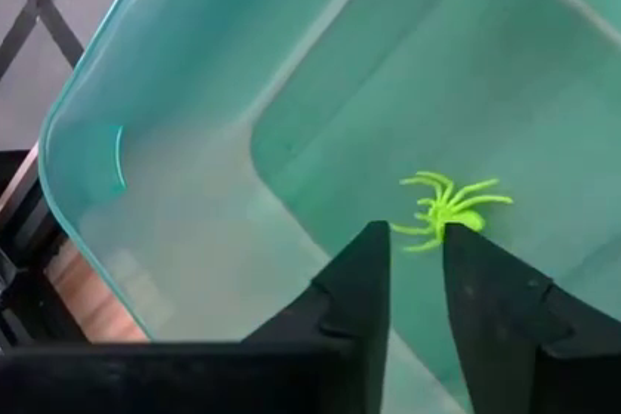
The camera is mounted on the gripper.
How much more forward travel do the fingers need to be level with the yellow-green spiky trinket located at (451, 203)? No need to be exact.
Roughly 33 millimeters
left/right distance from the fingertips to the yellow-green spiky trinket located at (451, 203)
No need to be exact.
Right: 13 millimeters
